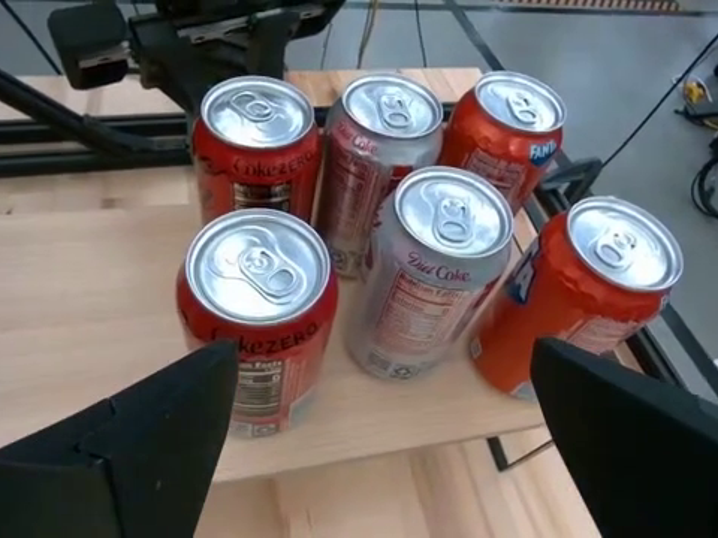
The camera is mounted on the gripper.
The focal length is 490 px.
Question: After a 0.1 metres push forward along its pointing axis, is the end effector still shy of the red can at (x=256, y=292)? Write 1 for yes and 0 for no.
Answer: 0

Question: Is the silver can at (x=436, y=256) less than 0.2 metres away from the gripper tips or not? Write 1 for yes and 0 for no.
Answer: 1

Question: Tell me whether the red can at (x=256, y=292) is left or right of the end effector.
Answer: Left.

